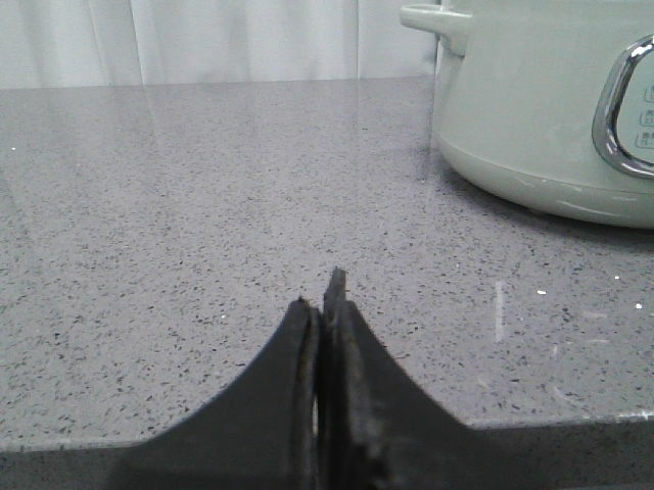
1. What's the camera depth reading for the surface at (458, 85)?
33.1 centimeters
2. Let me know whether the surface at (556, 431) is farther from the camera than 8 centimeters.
Yes
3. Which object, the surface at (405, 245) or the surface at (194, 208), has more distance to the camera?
The surface at (194, 208)
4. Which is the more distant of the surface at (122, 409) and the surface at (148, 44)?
The surface at (148, 44)
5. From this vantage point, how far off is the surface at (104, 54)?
73.0 centimeters
